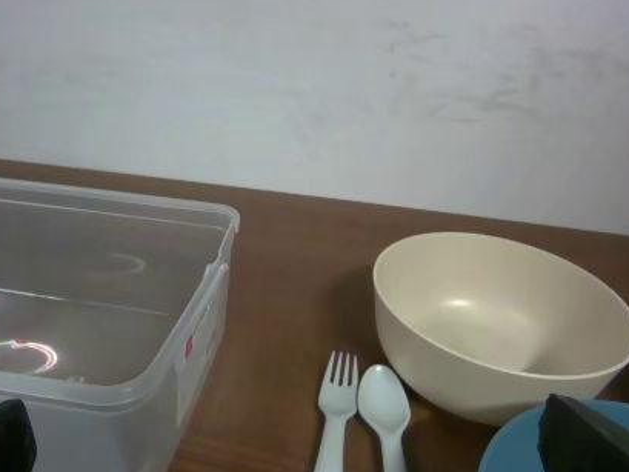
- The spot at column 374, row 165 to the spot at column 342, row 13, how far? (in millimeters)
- 174 mm
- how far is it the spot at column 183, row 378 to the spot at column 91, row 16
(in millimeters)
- 491 mm
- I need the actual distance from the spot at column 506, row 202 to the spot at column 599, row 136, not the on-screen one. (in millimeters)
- 115 mm
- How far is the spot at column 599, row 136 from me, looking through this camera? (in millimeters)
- 565 mm
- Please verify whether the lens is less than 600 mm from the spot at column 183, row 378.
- Yes
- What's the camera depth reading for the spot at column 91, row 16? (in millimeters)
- 566 mm
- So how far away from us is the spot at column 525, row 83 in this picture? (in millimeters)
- 550 mm
